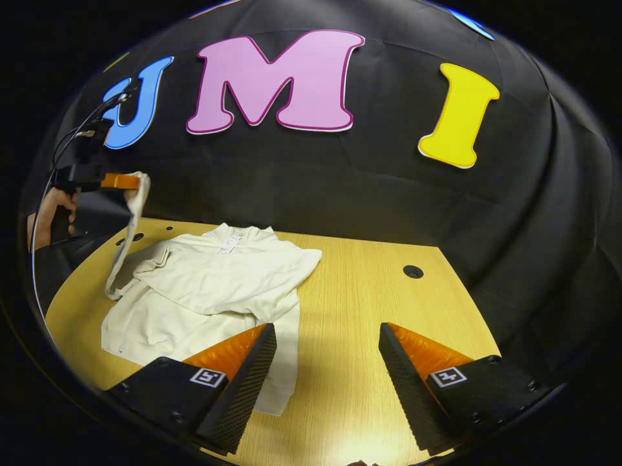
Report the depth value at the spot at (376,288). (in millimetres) Roughly 431 mm
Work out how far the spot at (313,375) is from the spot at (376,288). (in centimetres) Roughly 25.8 cm
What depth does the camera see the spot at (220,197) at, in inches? Roughly 21.1 in
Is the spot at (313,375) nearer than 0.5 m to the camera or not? Yes
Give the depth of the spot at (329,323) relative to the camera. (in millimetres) Roughly 343 mm
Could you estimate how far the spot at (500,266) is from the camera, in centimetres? Roughly 43.4 cm
